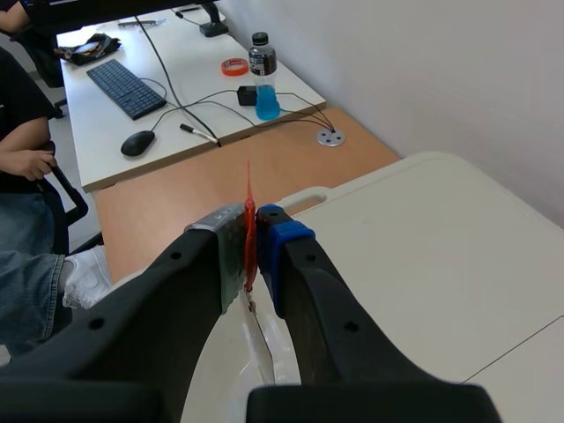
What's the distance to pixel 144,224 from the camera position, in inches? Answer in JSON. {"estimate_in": 30.1}
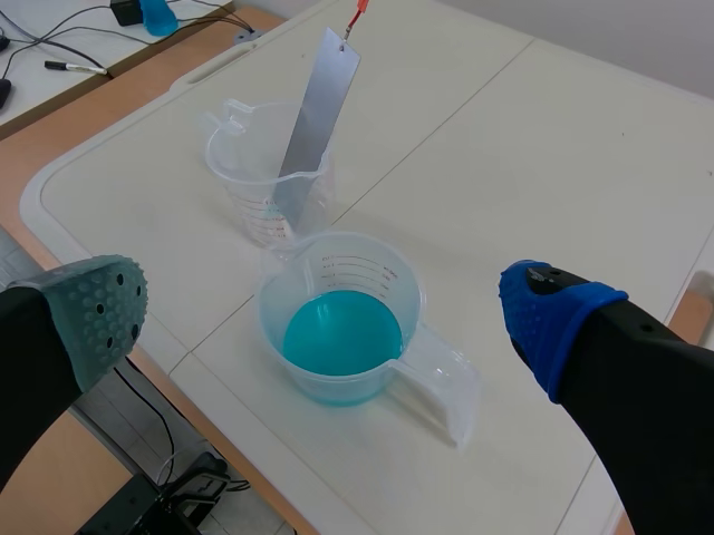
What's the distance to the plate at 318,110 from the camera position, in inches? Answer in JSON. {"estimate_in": 12.4}
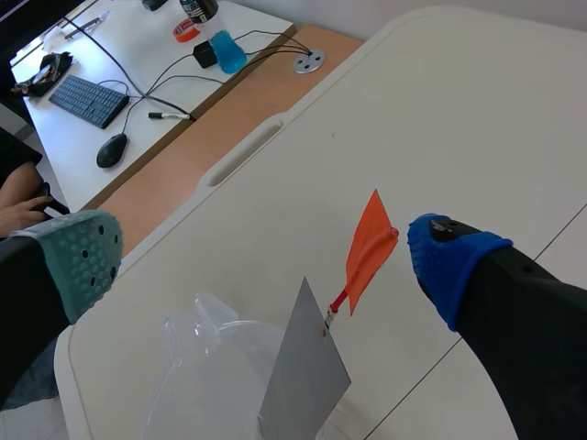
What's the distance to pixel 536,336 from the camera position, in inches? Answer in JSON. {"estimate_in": 2.7}
